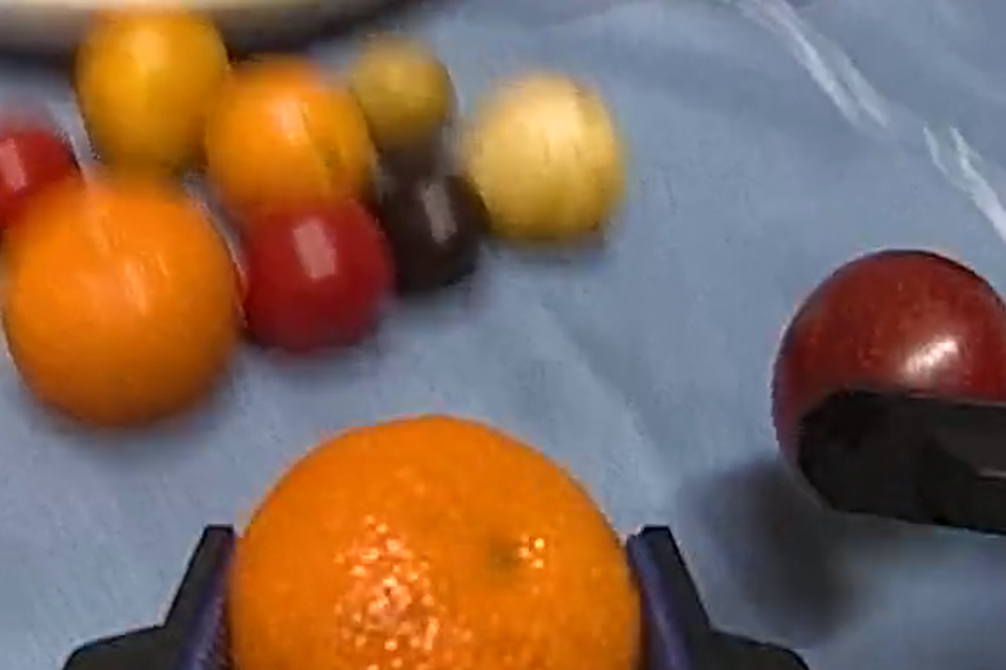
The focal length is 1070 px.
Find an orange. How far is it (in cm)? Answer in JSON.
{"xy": [435, 622], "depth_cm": 9.4}
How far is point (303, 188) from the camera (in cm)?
22.3
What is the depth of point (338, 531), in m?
0.101
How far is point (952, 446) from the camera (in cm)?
12.4
